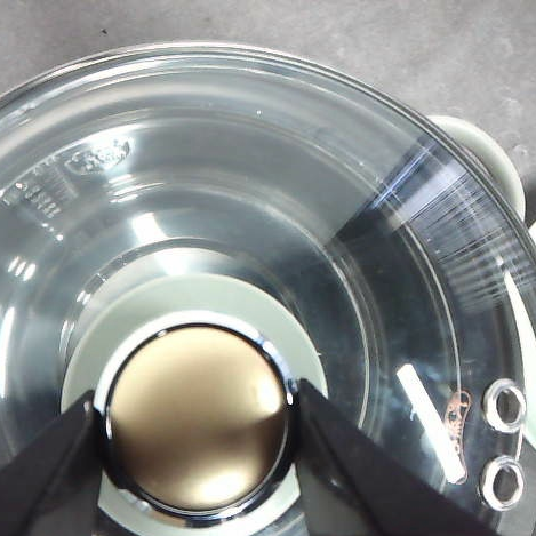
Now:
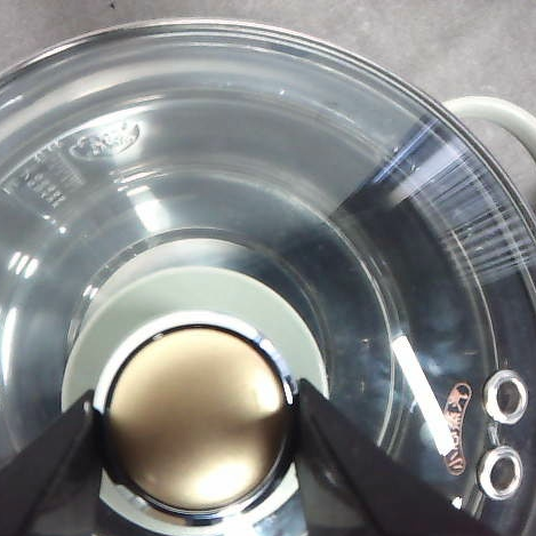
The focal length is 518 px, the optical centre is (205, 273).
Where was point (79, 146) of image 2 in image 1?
[74, 161]
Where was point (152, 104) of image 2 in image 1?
[144, 123]
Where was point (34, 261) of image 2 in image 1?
[32, 265]
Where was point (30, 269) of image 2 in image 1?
[28, 273]
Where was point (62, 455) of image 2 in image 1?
on the gripper
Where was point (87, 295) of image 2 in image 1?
[80, 300]
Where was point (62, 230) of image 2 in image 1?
[59, 237]
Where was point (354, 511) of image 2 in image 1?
on the gripper
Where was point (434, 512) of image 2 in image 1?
on the gripper
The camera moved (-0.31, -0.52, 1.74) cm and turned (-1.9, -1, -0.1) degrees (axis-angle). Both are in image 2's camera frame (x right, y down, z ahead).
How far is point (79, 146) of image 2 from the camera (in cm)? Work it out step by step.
Same point in image 1: (74, 161)
Lens distortion: small
With the camera's turn undone = (74, 161) rotated by (1.9, 1, 0.1) degrees = (83, 143)
Disparity in x = 83 - 79 = 4 px, too small to triangulate
Depth ~ 20.3 cm
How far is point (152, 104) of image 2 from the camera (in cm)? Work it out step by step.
Same point in image 1: (144, 123)
Lens distortion: small
With the camera's turn undone = (144, 123) rotated by (1.9, 1, 0.1) degrees = (153, 104)
Disparity in x = 153 - 152 = 1 px, too small to triangulate
Depth ~ 18.8 cm
